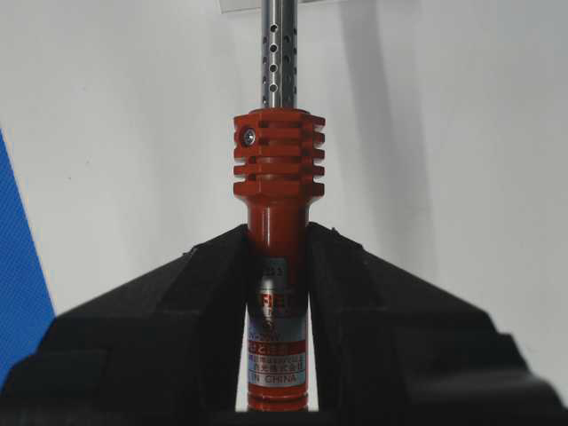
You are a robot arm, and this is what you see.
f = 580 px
Behind the point at x=300, y=322, at a greater camera distance, sits the point at x=249, y=87, by 5.5 centimetres.
A straight line from the soldering iron @ x=279, y=177 to the point at x=532, y=197 would be 12.1 centimetres long.
A straight line from the point at x=67, y=115 to the point at x=300, y=322 would be 11.6 centimetres long.
The distance from the camera to the soldering iron @ x=279, y=177 is 14.8 centimetres.
Checking the point at x=532, y=197 against the point at x=71, y=379, the one with less depth is the point at x=71, y=379.
The actual distance between the point at x=120, y=203 and the point at x=249, y=87 is close to 6.5 centimetres.
The point at x=296, y=137 and the point at x=71, y=379 sit about 9.2 centimetres from each other.
The point at x=67, y=115 lies at roughly 20.4 centimetres from the camera.
